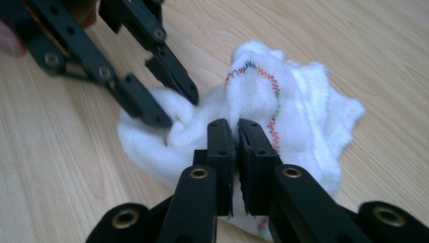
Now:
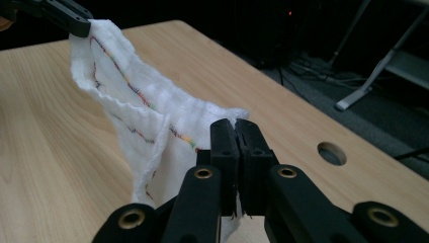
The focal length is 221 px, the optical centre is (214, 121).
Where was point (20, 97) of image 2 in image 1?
out of view
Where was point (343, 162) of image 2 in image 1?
out of view
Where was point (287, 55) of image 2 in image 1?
out of view
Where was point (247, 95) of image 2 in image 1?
out of view
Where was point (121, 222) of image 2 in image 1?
on the gripper
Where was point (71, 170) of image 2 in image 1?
[119, 47]
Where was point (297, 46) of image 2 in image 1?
out of view
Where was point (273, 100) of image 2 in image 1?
out of view
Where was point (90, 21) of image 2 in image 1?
moved
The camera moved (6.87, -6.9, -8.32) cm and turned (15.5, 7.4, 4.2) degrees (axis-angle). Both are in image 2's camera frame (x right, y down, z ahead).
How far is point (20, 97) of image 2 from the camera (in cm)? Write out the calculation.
Same point in image 1: out of view, so can't triangulate
Depth by eye: about 35.4 cm
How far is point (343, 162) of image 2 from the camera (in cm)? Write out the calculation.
Same point in image 1: out of view, so can't triangulate
Depth by eye: about 36.6 cm
